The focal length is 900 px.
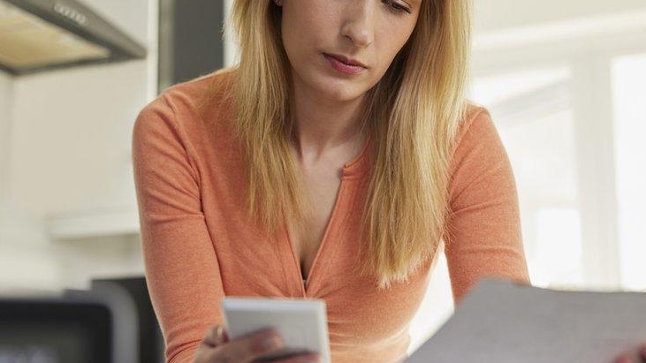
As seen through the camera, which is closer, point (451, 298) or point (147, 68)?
point (147, 68)

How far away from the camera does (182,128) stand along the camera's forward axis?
1.21 m

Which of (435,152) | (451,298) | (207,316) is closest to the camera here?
(207,316)

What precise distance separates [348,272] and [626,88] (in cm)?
280

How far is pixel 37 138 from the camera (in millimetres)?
3115

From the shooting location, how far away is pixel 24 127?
3.12 metres

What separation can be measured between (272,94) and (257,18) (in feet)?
0.36

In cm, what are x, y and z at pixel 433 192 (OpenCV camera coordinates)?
(15, 1, 122)

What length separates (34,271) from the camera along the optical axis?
3.12m

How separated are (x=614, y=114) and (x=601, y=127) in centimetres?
7

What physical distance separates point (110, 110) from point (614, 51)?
204cm

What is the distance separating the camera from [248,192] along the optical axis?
121cm

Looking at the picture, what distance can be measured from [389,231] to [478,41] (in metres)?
2.73

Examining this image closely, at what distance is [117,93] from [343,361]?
1969 millimetres

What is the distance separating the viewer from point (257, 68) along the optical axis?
1273 millimetres

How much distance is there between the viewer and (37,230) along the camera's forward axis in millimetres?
3161

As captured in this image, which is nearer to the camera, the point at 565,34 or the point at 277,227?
the point at 277,227

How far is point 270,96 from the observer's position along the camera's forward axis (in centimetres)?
128

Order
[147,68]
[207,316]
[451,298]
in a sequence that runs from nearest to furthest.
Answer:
1. [207,316]
2. [147,68]
3. [451,298]

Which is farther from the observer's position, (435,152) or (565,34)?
(565,34)

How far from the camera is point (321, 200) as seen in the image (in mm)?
1276

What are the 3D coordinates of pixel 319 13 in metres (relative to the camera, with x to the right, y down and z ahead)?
(0.00, -0.22, 1.16)

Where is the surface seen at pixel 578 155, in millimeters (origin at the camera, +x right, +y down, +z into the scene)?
(1028, -103, 3681)
